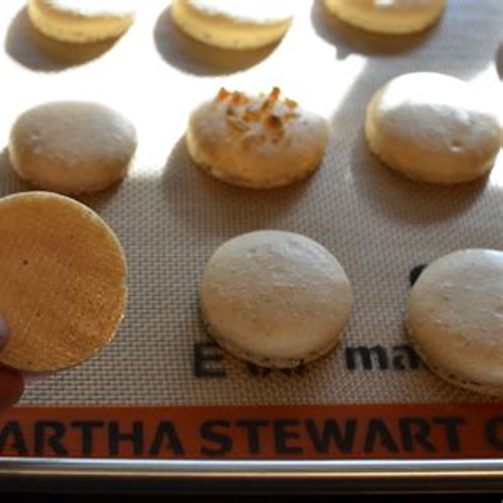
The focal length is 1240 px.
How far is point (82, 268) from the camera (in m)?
0.309
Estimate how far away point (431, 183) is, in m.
0.388
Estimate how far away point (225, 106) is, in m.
0.391
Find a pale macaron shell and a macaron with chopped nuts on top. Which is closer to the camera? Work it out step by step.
Pale macaron shell: pixel (276, 298), depth ≈ 34.6 cm
Macaron with chopped nuts on top: pixel (257, 140), depth ≈ 38.3 cm
Compare the depths: 34.6 < 38.3
Answer: pale macaron shell
